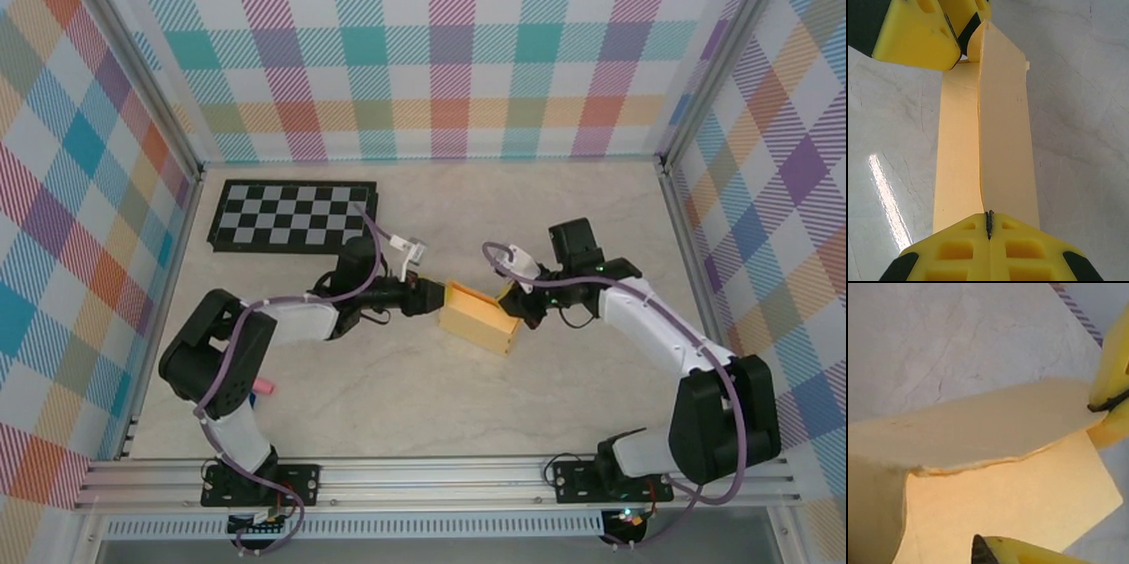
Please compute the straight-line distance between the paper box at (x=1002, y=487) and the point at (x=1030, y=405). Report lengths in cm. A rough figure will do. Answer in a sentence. In the real scene, the paper box at (x=1002, y=487) and the point at (x=1030, y=405) are separated by 4 centimeters, point to point.
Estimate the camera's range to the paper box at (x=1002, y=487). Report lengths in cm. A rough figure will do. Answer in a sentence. The distance from the camera to the paper box at (x=1002, y=487) is 15 centimeters.
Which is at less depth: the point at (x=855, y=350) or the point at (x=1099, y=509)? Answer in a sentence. The nearer to the camera, of the point at (x=855, y=350) and the point at (x=1099, y=509), is the point at (x=1099, y=509).
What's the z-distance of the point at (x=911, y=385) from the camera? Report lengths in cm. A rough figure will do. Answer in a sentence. The estimated depth of the point at (x=911, y=385) from the camera is 31 centimeters.
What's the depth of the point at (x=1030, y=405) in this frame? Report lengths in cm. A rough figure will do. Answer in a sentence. Along the camera's viewing axis, the point at (x=1030, y=405) is 17 centimeters out.
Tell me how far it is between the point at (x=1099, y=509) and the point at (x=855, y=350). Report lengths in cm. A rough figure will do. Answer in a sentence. Measured point to point, the point at (x=1099, y=509) and the point at (x=855, y=350) are 16 centimeters apart.
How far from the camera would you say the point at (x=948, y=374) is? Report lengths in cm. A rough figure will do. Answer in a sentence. The point at (x=948, y=374) appears at a camera distance of 35 centimeters.
